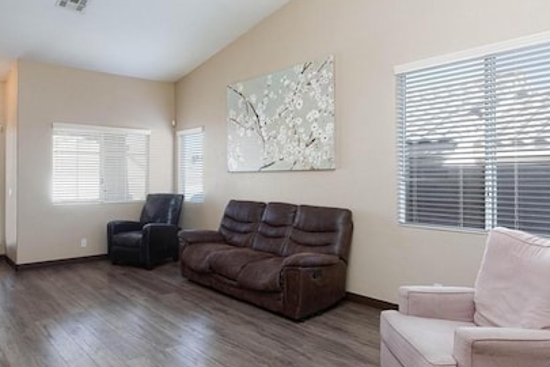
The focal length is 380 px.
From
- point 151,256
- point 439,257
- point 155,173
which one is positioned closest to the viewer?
point 439,257

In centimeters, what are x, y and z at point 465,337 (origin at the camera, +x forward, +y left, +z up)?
(180, -83, -68)

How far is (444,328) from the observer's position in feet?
7.22

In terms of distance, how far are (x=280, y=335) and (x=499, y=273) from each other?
5.29 feet

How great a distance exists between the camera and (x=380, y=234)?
3.73 m

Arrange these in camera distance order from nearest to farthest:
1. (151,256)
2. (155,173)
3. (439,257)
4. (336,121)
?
1. (439,257)
2. (336,121)
3. (151,256)
4. (155,173)

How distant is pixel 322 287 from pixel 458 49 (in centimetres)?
232

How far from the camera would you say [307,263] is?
341 cm

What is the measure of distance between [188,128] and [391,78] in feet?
11.3

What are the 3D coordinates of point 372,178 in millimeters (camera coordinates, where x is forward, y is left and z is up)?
(3780, -923, 49)

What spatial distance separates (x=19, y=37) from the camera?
13.6 feet

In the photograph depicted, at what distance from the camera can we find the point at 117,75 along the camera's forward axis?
5610mm

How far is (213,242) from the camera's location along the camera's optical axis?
462cm

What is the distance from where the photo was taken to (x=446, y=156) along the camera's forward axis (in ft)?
11.1

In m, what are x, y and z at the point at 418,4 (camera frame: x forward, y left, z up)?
(3.46, -1.25, 1.57)

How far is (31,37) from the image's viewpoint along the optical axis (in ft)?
13.7

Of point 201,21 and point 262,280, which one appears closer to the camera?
point 262,280

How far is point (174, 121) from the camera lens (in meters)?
6.30

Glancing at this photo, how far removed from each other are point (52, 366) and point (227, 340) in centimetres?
122

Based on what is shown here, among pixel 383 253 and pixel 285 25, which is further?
pixel 285 25

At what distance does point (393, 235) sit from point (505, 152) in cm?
114

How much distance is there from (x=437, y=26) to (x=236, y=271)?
112 inches
